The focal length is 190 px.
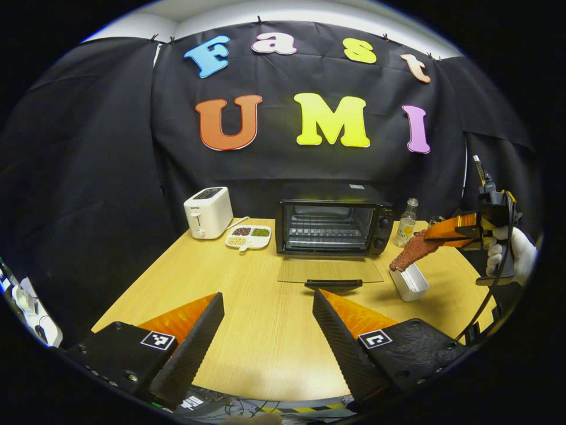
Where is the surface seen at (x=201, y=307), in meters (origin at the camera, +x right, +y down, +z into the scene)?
(-0.057, 0.077, 0.109)

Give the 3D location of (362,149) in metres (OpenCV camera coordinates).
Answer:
(0.365, -0.325, 0.755)

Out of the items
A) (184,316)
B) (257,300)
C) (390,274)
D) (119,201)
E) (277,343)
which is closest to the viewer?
(184,316)

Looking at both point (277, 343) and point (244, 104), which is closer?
point (277, 343)

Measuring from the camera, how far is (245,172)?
0.81 metres

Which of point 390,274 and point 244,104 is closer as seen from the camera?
point 390,274

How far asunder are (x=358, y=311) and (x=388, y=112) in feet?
3.15

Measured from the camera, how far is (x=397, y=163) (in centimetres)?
75.6

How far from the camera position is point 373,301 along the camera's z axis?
0.36 metres

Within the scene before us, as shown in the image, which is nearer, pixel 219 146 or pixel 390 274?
pixel 390 274

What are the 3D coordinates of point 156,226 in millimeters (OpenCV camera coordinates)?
(-633, 76, 791)

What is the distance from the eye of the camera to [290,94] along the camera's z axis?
0.68 m

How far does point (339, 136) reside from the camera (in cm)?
75.2

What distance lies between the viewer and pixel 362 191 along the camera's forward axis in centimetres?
57.5

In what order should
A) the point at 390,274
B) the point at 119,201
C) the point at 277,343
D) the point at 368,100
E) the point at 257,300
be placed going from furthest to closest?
1. the point at 368,100
2. the point at 119,201
3. the point at 390,274
4. the point at 257,300
5. the point at 277,343

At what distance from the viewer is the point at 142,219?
27.94 inches

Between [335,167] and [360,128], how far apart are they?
251 millimetres

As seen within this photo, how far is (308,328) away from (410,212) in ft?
1.66

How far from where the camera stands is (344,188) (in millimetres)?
609

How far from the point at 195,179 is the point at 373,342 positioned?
0.90m

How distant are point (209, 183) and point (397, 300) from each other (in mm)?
870

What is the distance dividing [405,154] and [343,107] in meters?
0.39

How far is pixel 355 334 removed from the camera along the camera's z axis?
77mm
